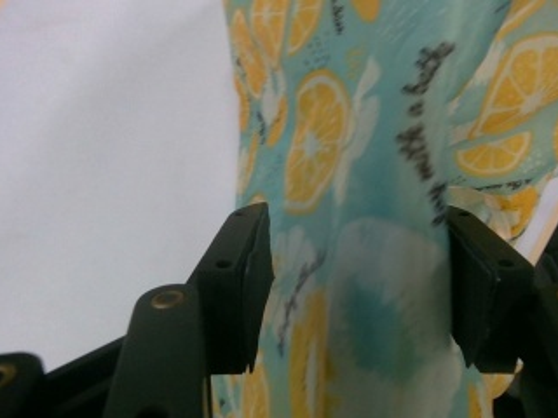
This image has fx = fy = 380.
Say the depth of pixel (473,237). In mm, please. About 78 millimetres.
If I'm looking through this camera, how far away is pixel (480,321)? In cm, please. 6.9 centimetres from the camera.
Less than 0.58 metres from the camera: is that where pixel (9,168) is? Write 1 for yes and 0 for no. 1
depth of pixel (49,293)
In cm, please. About 32.0 centimetres from the camera.
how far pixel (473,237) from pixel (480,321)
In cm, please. The distance is about 1.8 centimetres.
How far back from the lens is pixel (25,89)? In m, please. 0.325 metres.
